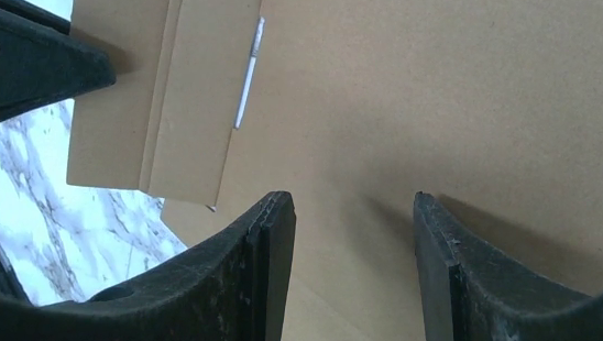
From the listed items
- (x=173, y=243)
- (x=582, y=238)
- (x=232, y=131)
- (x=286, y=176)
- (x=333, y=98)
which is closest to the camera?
(x=582, y=238)

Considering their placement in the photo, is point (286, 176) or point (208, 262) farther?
point (286, 176)

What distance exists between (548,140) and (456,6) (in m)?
0.048

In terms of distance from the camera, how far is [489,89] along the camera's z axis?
5.18 inches

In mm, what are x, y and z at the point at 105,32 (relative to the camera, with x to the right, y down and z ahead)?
(-74, -53, 190)

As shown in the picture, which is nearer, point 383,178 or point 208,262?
point 208,262

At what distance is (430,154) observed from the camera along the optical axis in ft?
0.484

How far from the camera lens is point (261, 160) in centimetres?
20.5

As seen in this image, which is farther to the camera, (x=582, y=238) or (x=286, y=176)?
(x=286, y=176)

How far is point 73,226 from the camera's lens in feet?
1.157

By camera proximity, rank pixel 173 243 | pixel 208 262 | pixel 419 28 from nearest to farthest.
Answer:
pixel 208 262, pixel 419 28, pixel 173 243

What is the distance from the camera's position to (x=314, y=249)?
18.9cm

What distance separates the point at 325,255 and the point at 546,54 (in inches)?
4.23

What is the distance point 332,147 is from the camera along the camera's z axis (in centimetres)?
17.7

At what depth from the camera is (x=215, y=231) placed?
0.234 meters

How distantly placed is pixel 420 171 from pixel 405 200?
0.012m

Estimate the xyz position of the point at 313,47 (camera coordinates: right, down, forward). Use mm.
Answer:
(5, -46, 178)

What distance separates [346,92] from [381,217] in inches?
1.80

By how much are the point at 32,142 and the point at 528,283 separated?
0.399 meters

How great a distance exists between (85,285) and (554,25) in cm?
33.1

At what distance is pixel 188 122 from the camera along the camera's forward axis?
8.35 inches

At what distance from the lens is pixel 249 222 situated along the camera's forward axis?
118mm

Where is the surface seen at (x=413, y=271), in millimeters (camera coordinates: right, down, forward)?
(37, 33, 157)
